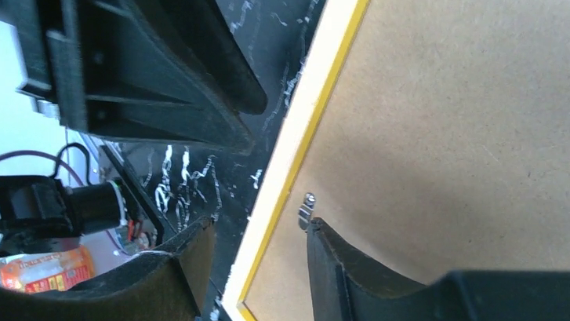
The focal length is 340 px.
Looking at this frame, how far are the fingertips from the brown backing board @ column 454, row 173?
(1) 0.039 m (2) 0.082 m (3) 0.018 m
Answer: (2)
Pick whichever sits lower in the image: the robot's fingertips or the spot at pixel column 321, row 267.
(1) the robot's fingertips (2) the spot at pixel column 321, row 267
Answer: (2)
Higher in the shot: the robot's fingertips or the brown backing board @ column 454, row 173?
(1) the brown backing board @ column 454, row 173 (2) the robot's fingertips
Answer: (1)
